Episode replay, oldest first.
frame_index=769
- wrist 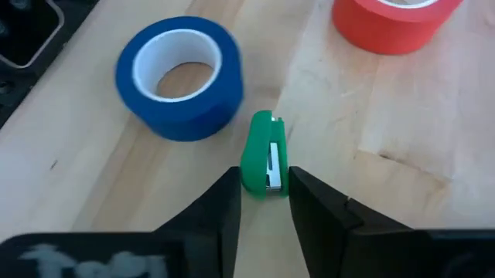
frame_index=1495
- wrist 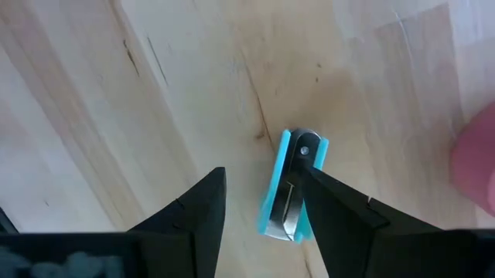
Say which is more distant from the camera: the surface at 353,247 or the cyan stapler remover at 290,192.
The more distant is the cyan stapler remover at 290,192.
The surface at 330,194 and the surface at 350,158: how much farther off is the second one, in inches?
1.9 in behind.
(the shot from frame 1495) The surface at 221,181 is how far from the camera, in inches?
The surface at 221,181 sits about 3.6 in away.
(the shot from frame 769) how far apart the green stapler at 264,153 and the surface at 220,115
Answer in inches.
They're about 1.1 in apart.
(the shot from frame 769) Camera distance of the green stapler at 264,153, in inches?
The camera is 4.3 in from the green stapler at 264,153.
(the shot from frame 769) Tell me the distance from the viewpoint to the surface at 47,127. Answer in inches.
Maybe 5.3 in.
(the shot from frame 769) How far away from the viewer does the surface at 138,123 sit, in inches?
5.2 in, roughly.
